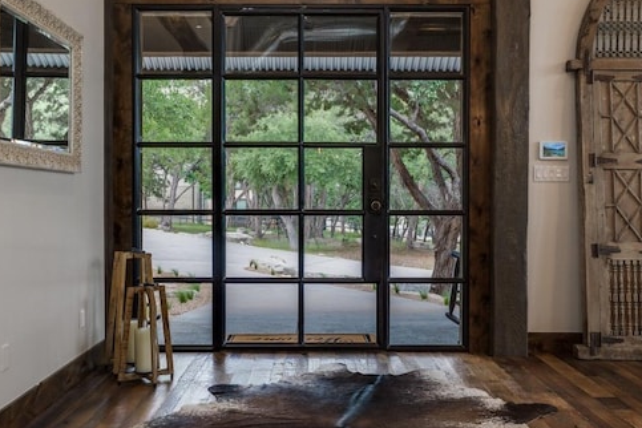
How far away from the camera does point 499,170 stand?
3932 millimetres

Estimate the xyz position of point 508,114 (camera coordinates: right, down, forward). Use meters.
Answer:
(1.21, -0.64, 3.91)

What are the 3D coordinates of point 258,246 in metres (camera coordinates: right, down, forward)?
(-0.42, 0.22, 4.11)

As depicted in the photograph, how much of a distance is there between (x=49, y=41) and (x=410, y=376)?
2.62 metres

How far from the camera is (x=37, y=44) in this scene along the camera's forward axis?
2866mm

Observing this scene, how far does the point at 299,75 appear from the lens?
400 centimetres

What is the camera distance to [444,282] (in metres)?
4.11

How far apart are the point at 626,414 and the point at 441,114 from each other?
2079 millimetres

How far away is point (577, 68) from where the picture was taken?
153 inches

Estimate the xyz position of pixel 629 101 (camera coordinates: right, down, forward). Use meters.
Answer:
(2.00, -0.73, 3.93)

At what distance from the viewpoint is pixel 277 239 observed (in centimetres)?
410

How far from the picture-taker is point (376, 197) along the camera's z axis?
406cm

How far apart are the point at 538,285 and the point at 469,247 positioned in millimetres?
520

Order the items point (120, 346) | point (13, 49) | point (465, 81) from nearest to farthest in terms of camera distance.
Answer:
point (13, 49) → point (120, 346) → point (465, 81)

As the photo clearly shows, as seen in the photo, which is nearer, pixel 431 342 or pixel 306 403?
pixel 306 403

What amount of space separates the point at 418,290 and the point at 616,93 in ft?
5.98

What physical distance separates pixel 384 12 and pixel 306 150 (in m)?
1.05

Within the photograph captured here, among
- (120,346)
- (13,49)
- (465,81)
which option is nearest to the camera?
(13,49)

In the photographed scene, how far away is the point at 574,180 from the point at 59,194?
3.15m

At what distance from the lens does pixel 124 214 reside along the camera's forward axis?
13.2 feet

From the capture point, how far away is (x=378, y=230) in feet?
13.4

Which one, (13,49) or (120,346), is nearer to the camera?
(13,49)

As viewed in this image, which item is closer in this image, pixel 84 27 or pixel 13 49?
pixel 13 49
